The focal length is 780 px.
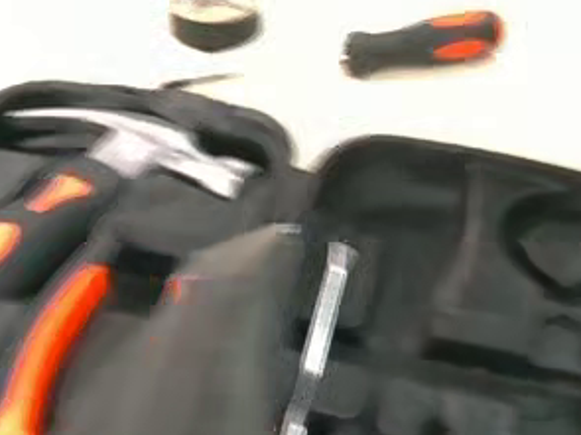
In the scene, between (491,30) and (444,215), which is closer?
(444,215)

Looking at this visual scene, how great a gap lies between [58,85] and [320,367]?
0.178 meters

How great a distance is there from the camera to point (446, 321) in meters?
0.266

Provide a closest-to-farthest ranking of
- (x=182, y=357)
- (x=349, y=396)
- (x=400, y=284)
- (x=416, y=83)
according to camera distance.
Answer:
(x=182, y=357)
(x=349, y=396)
(x=400, y=284)
(x=416, y=83)

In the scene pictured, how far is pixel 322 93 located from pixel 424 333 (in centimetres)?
15.5

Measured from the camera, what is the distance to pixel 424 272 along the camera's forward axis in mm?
295

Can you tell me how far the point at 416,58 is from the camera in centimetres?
40.4

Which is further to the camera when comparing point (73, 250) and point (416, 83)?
point (416, 83)

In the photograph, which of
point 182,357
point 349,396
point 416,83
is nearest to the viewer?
point 182,357

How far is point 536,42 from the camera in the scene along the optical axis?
42.2cm

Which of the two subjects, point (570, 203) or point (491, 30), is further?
point (491, 30)

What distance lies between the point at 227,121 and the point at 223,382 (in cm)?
27.0

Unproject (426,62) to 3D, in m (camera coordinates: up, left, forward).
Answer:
(0.082, -0.072, 0.406)

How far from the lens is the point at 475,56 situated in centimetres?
41.2

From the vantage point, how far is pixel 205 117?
0.336 metres

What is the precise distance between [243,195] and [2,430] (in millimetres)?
118

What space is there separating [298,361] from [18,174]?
0.454 ft

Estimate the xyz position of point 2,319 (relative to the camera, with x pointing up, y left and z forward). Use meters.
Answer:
(-0.033, 0.092, 0.267)

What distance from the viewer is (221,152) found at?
0.337m

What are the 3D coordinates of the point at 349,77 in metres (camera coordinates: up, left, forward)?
(0.071, -0.030, 0.394)

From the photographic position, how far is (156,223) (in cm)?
29.8

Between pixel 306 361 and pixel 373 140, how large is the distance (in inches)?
4.14

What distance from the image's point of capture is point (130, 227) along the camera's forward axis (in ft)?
0.975
